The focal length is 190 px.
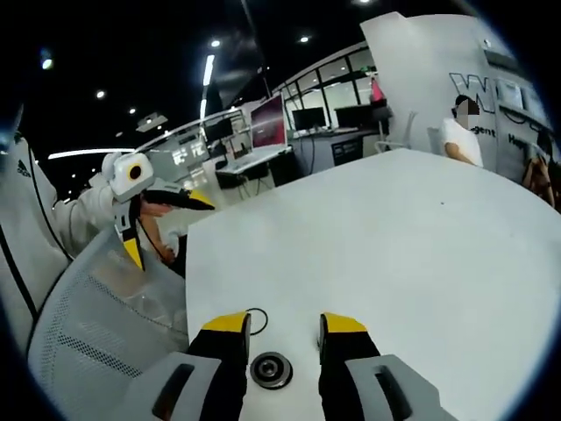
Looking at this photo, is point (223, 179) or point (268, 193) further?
point (223, 179)

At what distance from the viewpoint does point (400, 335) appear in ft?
0.487

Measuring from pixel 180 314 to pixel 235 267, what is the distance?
0.153m

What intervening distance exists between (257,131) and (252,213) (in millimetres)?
560

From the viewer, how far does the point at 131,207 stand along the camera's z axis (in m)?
0.227

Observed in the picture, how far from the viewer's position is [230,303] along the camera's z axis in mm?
255

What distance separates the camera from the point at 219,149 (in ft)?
11.665

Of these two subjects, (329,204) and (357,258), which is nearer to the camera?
(357,258)

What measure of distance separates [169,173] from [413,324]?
5.829m

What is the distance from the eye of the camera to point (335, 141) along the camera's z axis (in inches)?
76.15

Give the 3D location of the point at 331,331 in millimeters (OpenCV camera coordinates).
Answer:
(25, 55, 80)

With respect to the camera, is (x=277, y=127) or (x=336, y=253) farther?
(x=277, y=127)

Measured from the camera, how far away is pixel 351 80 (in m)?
2.528

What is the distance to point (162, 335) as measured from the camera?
245mm

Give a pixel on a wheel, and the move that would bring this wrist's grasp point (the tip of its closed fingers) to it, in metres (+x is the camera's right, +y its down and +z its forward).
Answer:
(270, 368), offset (-0.016, 0.081, 0.017)

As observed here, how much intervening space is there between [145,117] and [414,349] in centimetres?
522.6

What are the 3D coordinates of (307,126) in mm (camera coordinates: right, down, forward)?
(366, -1450, 2481)

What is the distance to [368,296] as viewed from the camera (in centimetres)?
20.9
